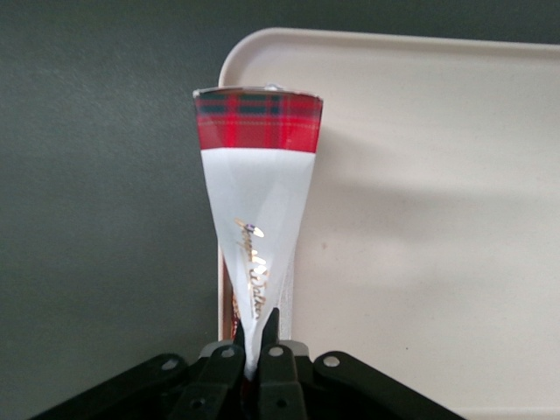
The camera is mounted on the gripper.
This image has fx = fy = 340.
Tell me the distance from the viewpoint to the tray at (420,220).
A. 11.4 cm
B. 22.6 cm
B
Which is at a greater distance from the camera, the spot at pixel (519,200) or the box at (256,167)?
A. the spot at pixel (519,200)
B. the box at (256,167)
A
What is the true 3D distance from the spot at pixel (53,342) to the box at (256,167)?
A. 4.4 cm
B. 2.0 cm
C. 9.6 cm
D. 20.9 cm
D
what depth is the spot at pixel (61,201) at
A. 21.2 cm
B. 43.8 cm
A
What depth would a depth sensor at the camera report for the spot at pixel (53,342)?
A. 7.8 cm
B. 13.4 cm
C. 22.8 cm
C
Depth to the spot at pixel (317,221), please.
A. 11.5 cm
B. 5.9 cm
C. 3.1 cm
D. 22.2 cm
D
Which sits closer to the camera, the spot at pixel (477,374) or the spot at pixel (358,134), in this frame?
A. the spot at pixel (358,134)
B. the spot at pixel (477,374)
A
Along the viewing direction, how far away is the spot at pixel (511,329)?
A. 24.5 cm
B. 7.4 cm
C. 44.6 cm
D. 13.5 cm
A
